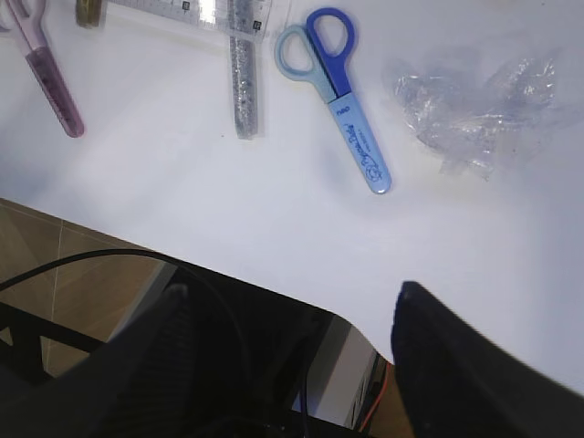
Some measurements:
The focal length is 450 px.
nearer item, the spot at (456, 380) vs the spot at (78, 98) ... The spot at (456, 380).
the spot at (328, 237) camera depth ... 0.317 metres.
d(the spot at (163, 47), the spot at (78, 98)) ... 0.083 metres.
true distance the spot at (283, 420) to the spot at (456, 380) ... 0.366 metres.
